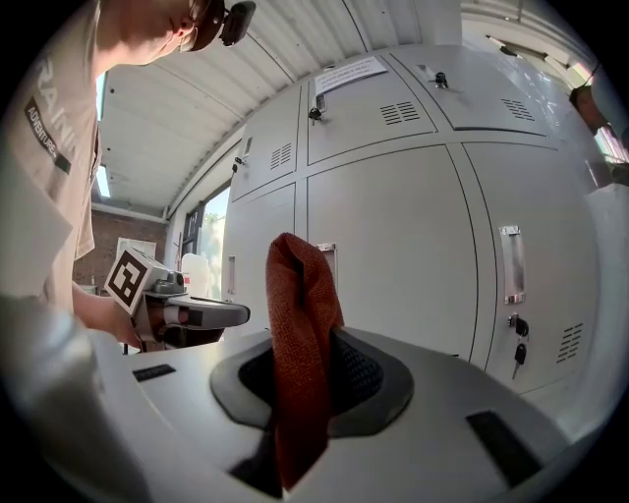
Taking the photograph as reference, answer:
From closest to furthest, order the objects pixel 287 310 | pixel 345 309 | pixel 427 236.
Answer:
pixel 287 310, pixel 427 236, pixel 345 309

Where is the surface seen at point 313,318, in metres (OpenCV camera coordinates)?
(-0.002, 0.044, 0.092)

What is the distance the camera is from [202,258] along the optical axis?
123.9 centimetres

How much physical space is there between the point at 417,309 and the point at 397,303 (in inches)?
1.16

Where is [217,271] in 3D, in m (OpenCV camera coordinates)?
(-1.447, 0.292, 1.955)

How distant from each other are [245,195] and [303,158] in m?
0.208

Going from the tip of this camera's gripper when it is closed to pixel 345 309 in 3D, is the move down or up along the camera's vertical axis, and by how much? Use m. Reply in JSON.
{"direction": "down", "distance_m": 0.039}

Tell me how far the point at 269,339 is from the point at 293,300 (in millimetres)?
30

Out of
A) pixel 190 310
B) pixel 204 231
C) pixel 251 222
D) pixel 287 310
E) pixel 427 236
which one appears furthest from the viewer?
pixel 204 231

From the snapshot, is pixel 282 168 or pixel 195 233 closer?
pixel 282 168

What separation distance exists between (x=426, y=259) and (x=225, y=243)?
1.629ft

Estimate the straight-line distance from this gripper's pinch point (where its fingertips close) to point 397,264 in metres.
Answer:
0.156

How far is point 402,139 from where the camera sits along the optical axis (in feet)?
0.663

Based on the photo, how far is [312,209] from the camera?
10.84 inches

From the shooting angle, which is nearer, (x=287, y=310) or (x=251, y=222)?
(x=287, y=310)

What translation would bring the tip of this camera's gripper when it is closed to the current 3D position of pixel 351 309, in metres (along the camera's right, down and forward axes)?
(0.062, 0.038, 0.113)

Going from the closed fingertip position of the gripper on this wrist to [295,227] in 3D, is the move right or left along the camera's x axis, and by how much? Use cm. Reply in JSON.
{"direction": "left", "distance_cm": 3.3}

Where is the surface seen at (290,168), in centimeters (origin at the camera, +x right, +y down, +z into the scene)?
(-5.9, -19.6, 31.9)

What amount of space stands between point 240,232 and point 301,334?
14.88 inches

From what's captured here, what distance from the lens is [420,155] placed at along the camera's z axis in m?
0.187

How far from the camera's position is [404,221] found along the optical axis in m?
0.196

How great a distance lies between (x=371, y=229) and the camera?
219 millimetres

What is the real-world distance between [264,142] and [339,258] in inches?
17.24

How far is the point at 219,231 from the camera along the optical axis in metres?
2.049

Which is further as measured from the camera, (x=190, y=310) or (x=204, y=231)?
(x=204, y=231)

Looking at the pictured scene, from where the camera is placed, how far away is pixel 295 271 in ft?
0.332

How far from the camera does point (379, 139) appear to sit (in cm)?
22.3
